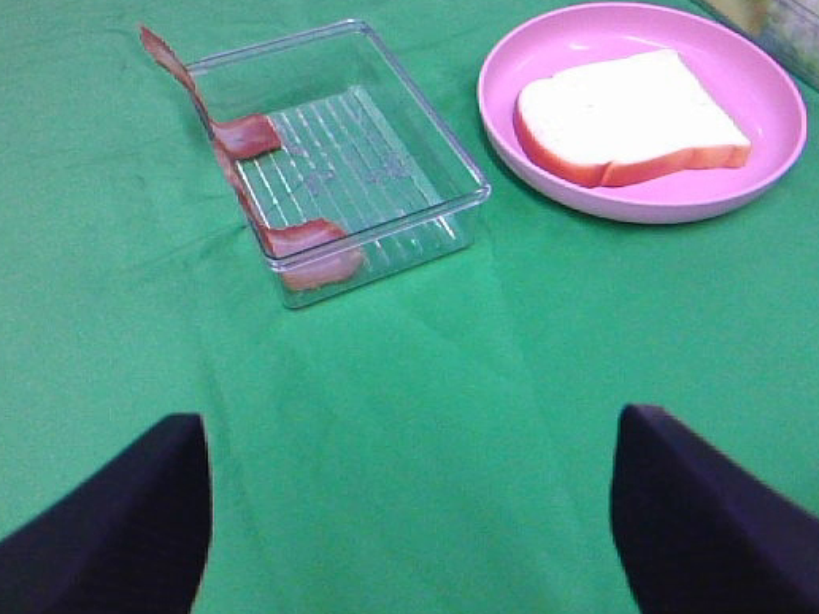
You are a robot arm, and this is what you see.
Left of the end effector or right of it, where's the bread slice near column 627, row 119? Right
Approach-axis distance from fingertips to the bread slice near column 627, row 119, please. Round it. Around 40 cm
